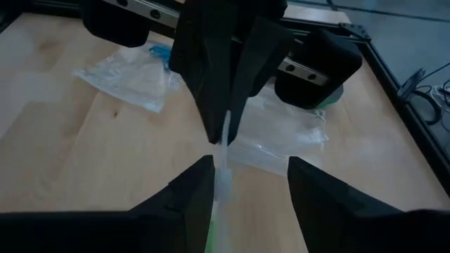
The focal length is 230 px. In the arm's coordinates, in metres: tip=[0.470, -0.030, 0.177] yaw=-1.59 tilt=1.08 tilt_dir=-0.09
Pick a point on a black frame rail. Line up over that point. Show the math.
Black frame rail: pixel (419, 133)
Where the gripper would land: (214, 252)
Offset right in the image ≈ 0.327 m
Offset up in the image ≈ 0.178 m
Image right, in the arm's axes = (cos(yaw), sin(yaw)) = (cos(-1.59), sin(-1.59)) = (-0.019, -1.000)
Image up, in the arm's axes = (-sin(yaw), cos(yaw)) = (1.000, -0.019)
Move = offset right · image right + offset up · image up = 0.327 · (-0.019, -1.000) + 0.178 · (1.000, -0.019) = (0.172, -0.330) m
New position = tip + move = (0.470, -0.030) + (0.172, -0.330) = (0.642, -0.360) m
Distance to move = √(0.172² + (-0.330)²) = 0.372 m
Lined up already (within 0.02 m)? 0.372 ≥ 0.02, so no
